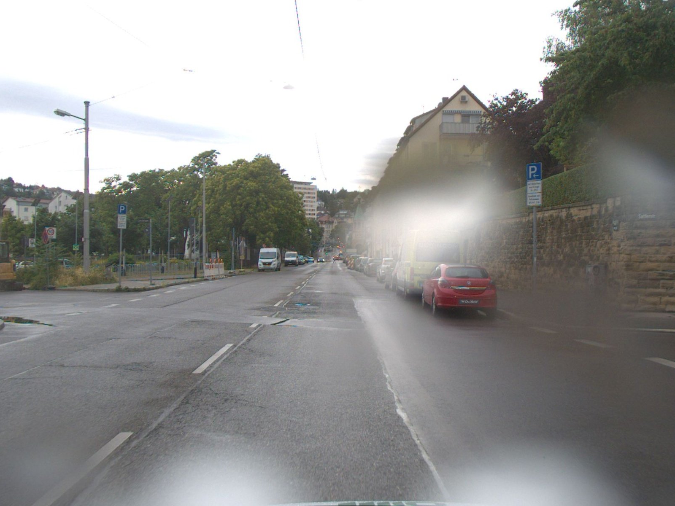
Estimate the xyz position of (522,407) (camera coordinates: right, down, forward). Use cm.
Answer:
(186, 148, 682)

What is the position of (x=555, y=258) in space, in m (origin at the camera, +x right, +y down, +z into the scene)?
(7.61, 0.17, 23.60)

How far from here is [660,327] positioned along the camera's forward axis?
14258mm

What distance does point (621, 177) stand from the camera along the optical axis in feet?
62.4

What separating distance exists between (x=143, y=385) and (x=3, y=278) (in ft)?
101

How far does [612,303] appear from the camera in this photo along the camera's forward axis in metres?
18.2

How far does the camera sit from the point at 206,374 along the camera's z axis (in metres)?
8.72

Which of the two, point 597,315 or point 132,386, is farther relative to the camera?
point 597,315

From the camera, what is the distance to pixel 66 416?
21.4 ft

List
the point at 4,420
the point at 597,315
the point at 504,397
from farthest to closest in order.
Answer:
the point at 597,315 → the point at 504,397 → the point at 4,420

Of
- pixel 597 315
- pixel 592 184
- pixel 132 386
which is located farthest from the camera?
pixel 592 184

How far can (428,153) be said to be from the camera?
6805 centimetres

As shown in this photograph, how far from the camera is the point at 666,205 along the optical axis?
17.0 meters

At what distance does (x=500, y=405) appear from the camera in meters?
6.90

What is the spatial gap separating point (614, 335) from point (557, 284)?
31.4ft

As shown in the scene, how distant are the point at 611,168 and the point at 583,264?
2.97 meters

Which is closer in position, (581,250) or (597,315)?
(597,315)

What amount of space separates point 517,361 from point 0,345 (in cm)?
850

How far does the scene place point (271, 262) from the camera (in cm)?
7304

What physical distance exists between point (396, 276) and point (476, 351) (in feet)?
59.4

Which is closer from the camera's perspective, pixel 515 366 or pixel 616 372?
pixel 616 372

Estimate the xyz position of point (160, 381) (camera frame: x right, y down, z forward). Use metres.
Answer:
(-2.13, 1.48, 8.28)

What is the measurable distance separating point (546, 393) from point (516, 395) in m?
0.34
